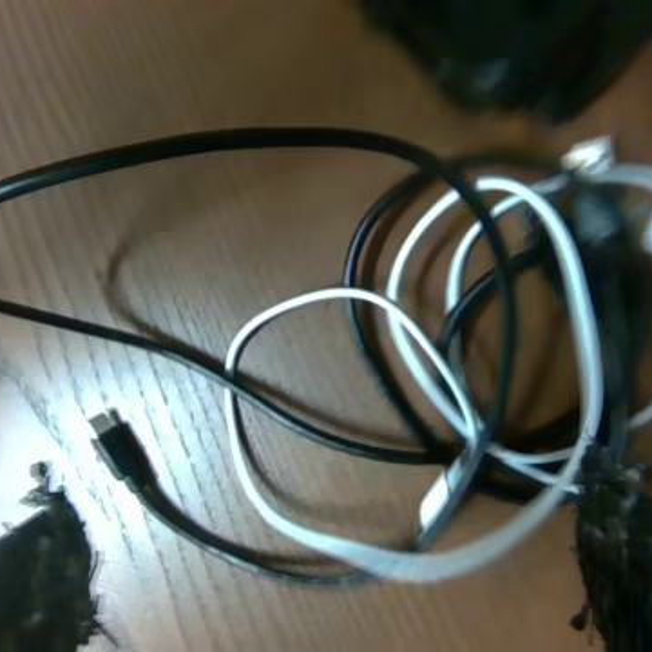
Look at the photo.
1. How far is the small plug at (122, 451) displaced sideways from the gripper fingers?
About 7.4 centimetres to the left, I think.
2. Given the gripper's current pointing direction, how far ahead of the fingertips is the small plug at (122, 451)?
11.1 centimetres ahead.
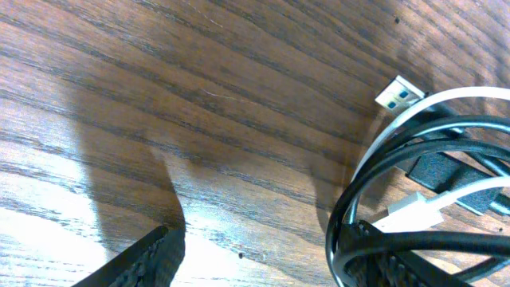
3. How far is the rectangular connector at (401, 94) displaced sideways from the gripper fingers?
About 5.9 centimetres to the right, I think.
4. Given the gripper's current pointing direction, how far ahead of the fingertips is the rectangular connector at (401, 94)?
3.1 centimetres ahead.
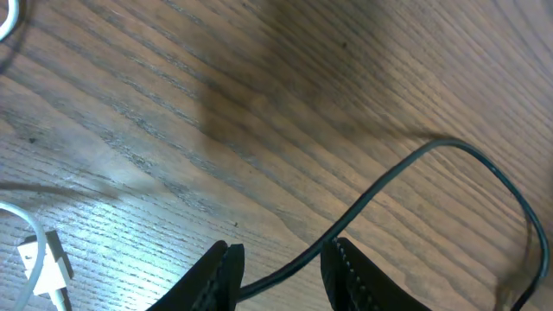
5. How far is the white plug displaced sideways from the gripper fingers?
About 10.7 centimetres to the left, I think.
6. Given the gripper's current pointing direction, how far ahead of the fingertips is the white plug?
2.4 centimetres ahead.
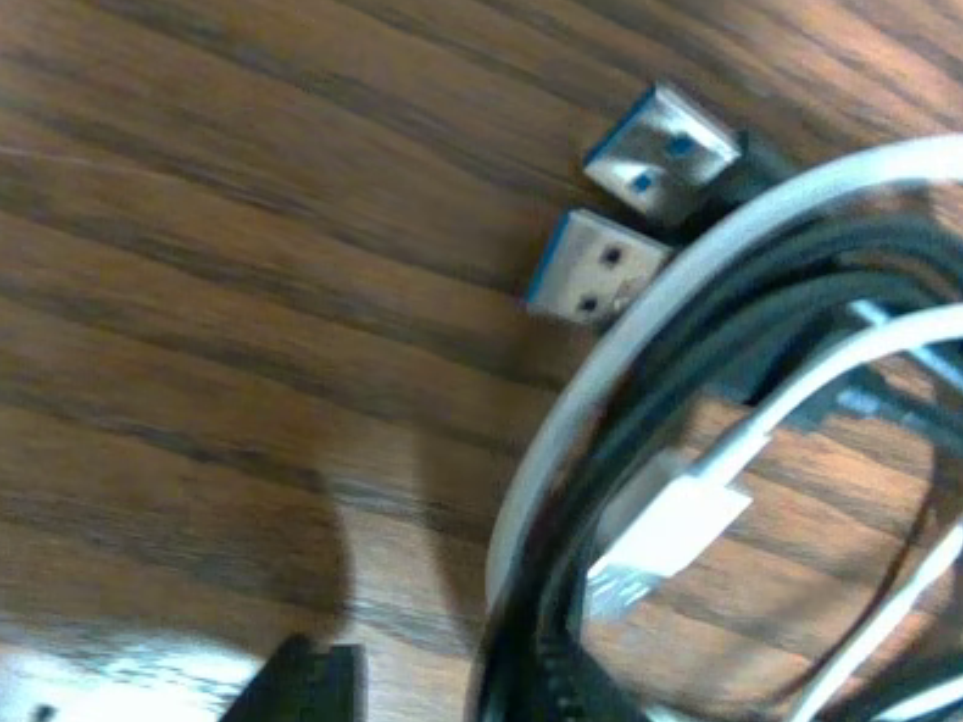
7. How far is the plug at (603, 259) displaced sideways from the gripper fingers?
About 2.3 centimetres to the right, I think.
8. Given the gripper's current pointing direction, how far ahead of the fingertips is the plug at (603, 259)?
2.3 centimetres ahead.
